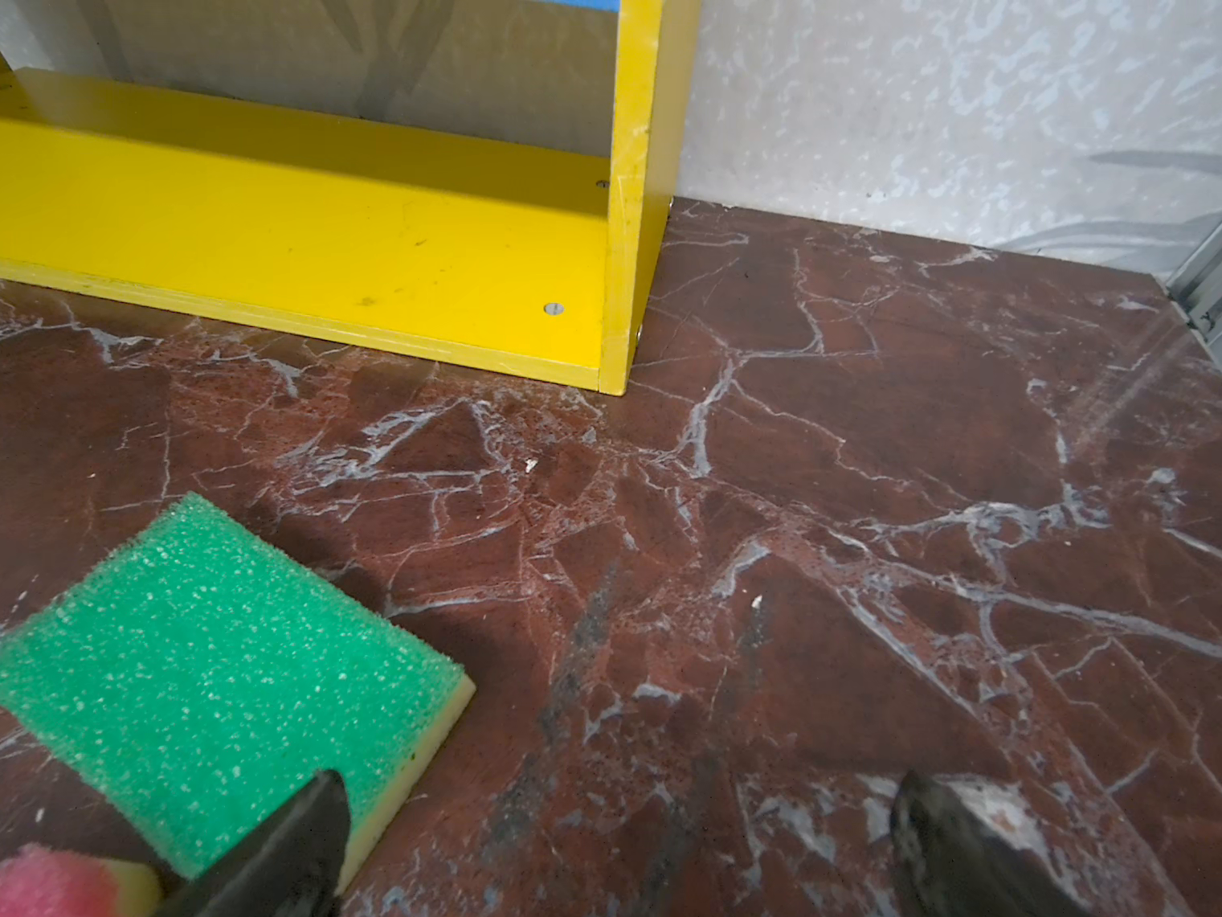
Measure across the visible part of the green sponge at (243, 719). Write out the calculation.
True size ≈ 11.8 cm
Endpoints: (56, 598), (393, 816)
Size in pixels = √((393 − 56)² + (816 − 598)²) = 401 px
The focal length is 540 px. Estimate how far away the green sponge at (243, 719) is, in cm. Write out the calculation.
Distance from the camera = focal length × true size / size in pixels = 540 × 11.8 / 401 = 15.9 cm
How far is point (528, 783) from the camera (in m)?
0.157
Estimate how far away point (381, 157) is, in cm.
34.6
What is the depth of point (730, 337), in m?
0.285
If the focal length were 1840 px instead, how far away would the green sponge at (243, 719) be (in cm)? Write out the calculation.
Distance from the camera = focal length × true size / size in pixels = 1840 × 11.8 / 401 = 54.1 cm
